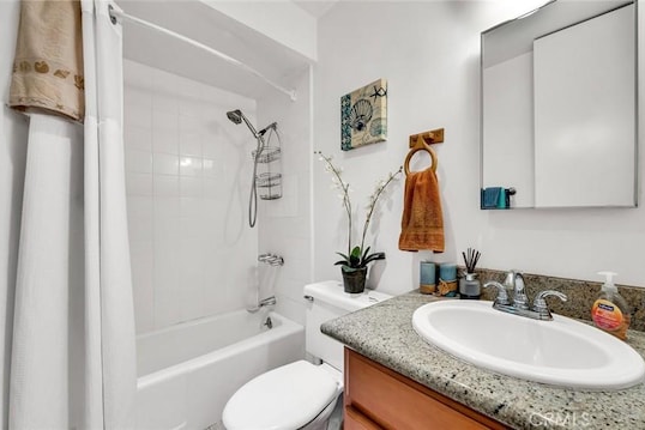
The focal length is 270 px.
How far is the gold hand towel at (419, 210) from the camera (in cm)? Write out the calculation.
Endpoints: (428, 167), (423, 251)
True span ≈ 33.2 cm
Span in the image = √((428 − 423)² + (251 − 167)²) = 84 px
Distance = focal length × true span ÷ span in the image = 270 × 33.2 ÷ 84 = 106.7 cm
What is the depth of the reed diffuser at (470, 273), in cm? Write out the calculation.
Endpoints: (470, 247), (470, 299)
True span ≈ 18.3 cm
Span in the image = 299 − 247 = 52 px
Distance = focal length × true span ÷ span in the image = 270 × 18.3 ÷ 52 = 95.0 cm
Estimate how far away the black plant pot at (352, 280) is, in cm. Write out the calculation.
Endpoints: (354, 268), (354, 294)
True span ≈ 12.2 cm
Span in the image = 294 − 268 = 26 px
Distance = focal length × true span ÷ span in the image = 270 × 12.2 ÷ 26 = 126.7 cm
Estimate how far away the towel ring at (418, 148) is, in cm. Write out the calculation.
Endpoints: (420, 135), (407, 177)
True span ≈ 18.6 cm
Span in the image = √((420 − 407)² + (177 − 135)²) = 44 px
Distance = focal length × true span ÷ span in the image = 270 × 18.6 ÷ 44 = 114.1 cm
